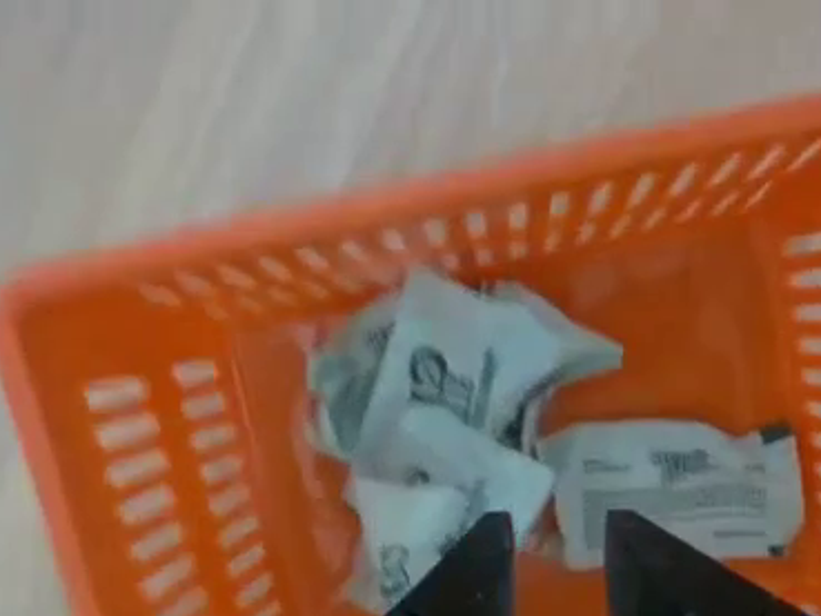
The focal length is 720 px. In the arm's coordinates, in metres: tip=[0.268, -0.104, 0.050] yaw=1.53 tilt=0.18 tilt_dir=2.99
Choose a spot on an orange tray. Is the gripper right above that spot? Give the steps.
Orange tray: pixel (503, 179)
Where the gripper would land: (534, 471)
Gap right in the picture ~ -0.007 m
Gap up in the picture ~ 0.053 m
Picture right, in the arm's axes = (cos(yaw), sin(yaw)) = (cos(1.53), sin(1.53)) = (0.041, 0.999)
Picture up, in the arm's axes = (-sin(yaw), cos(yaw)) = (-0.999, 0.041)
Move = gap right * picture right + gap up * picture up = -0.007 * (0.041, 0.999) + 0.053 * (-0.999, 0.041) = (-0.053, -0.005) m
Goal = tip + move = (0.268, -0.104) + (-0.053, -0.005) = (0.215, -0.109) m
Length of the move = sqrt((-0.053)**2 + (-0.005)**2) = 0.053 m
Lined up (within 0.02 m)? 0.053 >= 0.02, so no
